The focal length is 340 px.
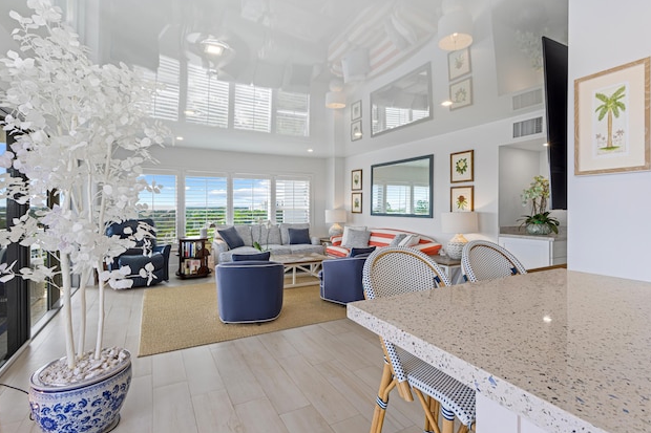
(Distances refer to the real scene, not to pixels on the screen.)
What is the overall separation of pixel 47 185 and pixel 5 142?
5.71 feet

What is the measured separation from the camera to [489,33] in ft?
10.3

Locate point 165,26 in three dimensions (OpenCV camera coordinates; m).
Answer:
(-1.45, -1.73, 3.07)

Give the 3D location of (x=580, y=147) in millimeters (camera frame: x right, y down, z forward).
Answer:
(1246, -339, 1637)

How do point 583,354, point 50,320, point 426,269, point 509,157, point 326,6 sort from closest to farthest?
1. point 583,354
2. point 426,269
3. point 326,6
4. point 50,320
5. point 509,157

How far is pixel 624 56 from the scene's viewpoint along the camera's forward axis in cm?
146

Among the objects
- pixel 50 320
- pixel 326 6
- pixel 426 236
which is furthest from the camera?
pixel 426 236

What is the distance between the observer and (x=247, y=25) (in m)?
3.03

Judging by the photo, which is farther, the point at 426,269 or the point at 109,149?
the point at 109,149

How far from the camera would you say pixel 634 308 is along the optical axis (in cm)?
96

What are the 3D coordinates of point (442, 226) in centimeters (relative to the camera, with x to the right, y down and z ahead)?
(169, 15, 484)

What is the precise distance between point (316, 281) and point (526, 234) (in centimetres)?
312

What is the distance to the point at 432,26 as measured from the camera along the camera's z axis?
3.18 meters

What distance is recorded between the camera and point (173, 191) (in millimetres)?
6832

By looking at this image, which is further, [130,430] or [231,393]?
[231,393]

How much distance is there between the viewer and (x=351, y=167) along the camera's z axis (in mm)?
7833

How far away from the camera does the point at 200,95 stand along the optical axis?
186 inches

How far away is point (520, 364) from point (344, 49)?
3627 mm

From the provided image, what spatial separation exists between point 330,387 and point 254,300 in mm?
1494

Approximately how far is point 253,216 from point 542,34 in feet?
19.9

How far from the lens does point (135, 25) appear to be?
9.93 feet

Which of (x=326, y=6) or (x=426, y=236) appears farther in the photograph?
(x=426, y=236)

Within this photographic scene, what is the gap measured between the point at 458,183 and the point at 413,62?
208cm
